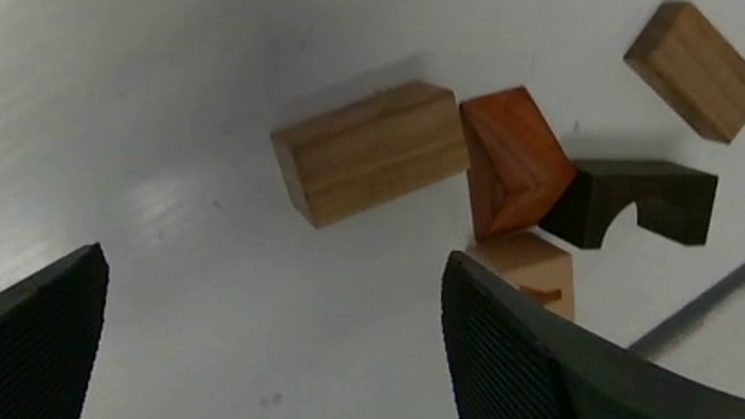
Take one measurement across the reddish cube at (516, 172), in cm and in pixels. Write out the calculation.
Physical size ~ 5.5 cm
Endpoints: (496, 94), (531, 226)
Size in the image = sqrt((531 - 496)**2 + (226 - 94)**2) = 137 px
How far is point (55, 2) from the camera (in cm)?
22.8
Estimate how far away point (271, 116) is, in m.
0.256
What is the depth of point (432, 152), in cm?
24.3
